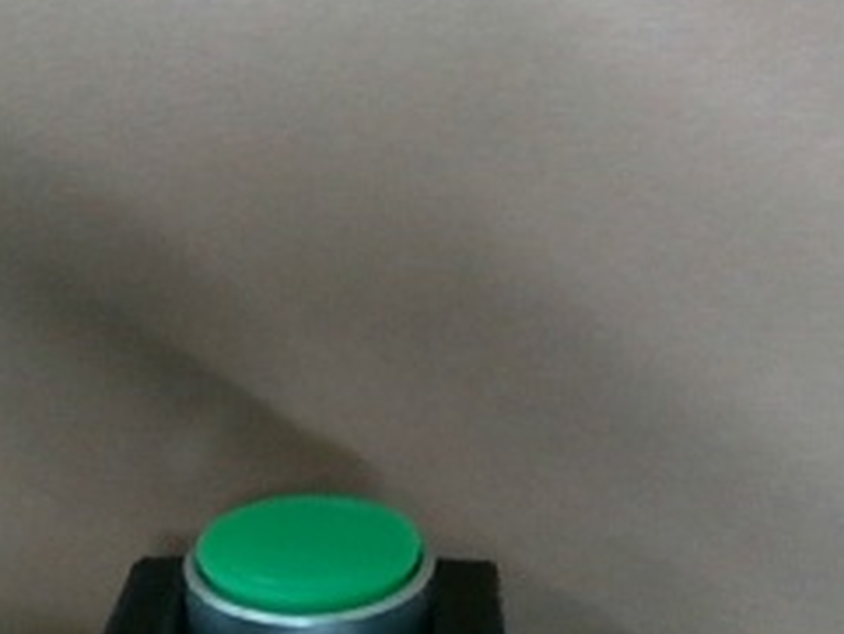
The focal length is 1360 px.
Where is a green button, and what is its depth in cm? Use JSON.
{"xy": [295, 555], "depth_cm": 14.6}
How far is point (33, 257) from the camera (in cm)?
16.1
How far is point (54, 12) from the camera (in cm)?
15.7
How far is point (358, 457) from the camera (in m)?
0.167
